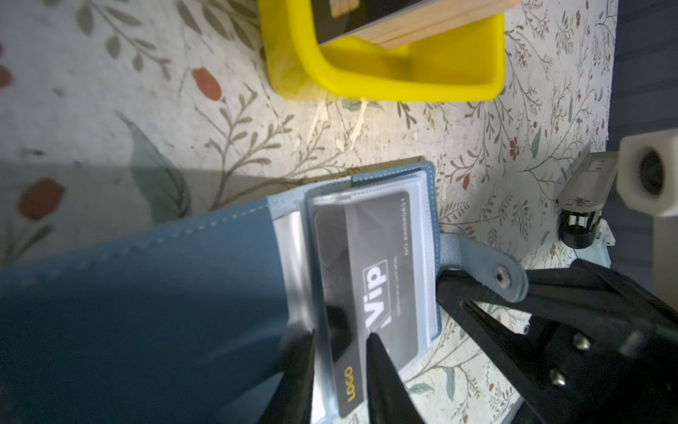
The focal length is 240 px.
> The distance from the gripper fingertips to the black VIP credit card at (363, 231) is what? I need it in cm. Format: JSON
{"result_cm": 4.4}
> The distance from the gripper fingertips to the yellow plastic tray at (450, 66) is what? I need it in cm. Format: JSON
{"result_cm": 12.3}
